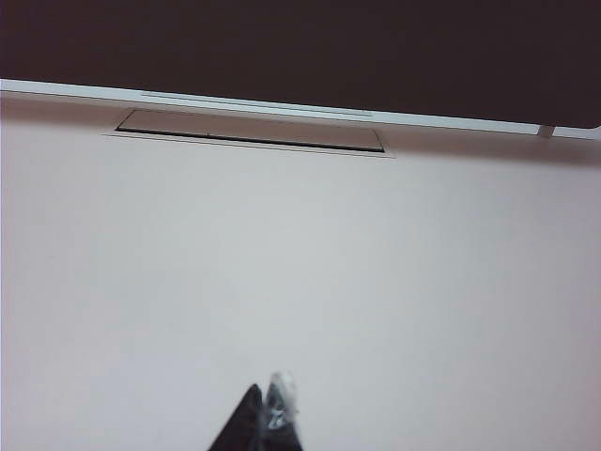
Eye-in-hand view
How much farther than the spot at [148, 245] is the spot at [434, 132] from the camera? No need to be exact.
336 mm
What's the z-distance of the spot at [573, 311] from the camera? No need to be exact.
351 mm
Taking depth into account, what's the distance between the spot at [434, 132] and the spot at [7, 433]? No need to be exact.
659 mm
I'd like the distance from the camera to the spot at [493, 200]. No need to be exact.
509 mm
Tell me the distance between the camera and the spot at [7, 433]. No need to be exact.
219 mm
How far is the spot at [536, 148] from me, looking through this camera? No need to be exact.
679 mm
